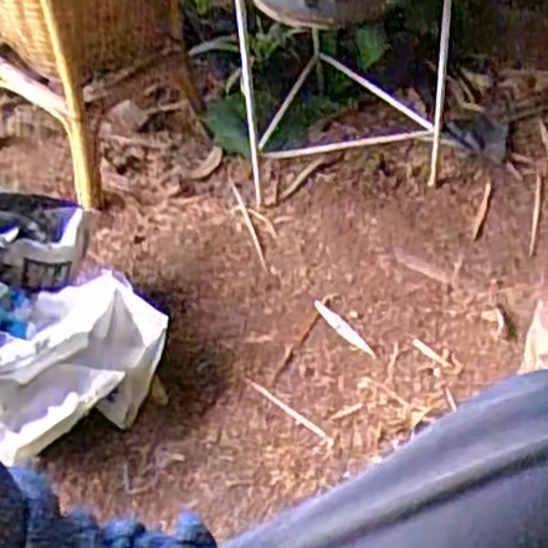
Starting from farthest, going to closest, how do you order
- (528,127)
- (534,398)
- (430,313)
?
(528,127)
(430,313)
(534,398)

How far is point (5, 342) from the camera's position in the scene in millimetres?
871

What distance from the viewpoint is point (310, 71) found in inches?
49.81

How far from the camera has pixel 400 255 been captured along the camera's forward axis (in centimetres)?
110.5

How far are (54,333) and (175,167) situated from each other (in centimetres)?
44.5

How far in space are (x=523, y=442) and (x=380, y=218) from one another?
72.1 cm

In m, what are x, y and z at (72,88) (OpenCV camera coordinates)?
(-0.241, -0.225, 1.092)

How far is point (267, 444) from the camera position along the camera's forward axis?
3.072 feet

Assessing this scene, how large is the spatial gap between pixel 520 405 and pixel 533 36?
3.231 feet

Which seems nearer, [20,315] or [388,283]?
[20,315]

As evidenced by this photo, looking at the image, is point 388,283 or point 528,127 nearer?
point 388,283

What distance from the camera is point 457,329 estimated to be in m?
1.016

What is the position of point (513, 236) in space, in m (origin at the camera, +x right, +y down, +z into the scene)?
(0.328, -0.052, 1.138)

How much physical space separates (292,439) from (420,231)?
353mm

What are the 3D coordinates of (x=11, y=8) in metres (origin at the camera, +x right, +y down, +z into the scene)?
(-0.305, -0.313, 1.074)

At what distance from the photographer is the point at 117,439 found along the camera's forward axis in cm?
95.9

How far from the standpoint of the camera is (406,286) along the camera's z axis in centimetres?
106.6

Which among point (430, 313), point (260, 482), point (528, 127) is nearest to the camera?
point (260, 482)

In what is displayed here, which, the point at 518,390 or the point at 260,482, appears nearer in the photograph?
the point at 518,390

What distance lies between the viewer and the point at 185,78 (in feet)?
4.304

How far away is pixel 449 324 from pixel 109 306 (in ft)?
1.295

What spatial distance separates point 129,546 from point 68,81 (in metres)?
0.778

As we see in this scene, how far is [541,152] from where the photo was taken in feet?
3.902
